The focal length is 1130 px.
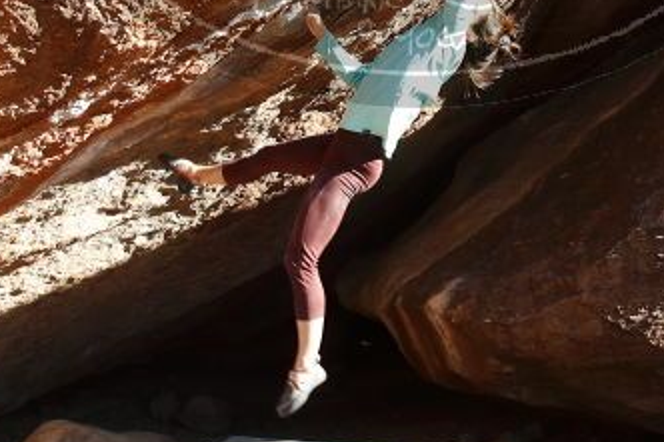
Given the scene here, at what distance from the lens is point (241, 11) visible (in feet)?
12.1

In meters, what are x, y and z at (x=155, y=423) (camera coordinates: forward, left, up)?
(6.08, 0.91, -1.04)

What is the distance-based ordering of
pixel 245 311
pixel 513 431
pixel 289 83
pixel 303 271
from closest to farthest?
pixel 303 271 < pixel 289 83 < pixel 513 431 < pixel 245 311

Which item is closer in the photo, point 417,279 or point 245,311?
point 417,279

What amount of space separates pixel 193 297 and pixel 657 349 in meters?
2.44

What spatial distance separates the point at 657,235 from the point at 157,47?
216 cm

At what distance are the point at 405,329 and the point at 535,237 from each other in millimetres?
798

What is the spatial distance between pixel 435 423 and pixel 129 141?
231 cm

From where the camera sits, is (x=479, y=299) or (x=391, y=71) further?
(x=479, y=299)

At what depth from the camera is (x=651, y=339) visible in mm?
4517

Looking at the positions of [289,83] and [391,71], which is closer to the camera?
[391,71]

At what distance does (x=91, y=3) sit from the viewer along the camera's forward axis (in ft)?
10.8

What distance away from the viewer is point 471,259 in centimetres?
493

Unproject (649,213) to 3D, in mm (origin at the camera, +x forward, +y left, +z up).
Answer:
(4523, -1291, 30)

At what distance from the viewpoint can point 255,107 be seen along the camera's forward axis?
4.66m

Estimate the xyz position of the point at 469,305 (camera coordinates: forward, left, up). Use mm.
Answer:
(4781, -580, -352)

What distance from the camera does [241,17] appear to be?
12.2 ft

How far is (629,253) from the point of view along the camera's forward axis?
14.8ft

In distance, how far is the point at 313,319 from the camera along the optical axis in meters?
3.73

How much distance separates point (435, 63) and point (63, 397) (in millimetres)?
3236

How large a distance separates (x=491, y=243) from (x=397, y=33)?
102 centimetres

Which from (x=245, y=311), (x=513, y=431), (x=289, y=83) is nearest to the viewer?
(x=289, y=83)

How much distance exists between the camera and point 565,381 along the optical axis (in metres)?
4.87
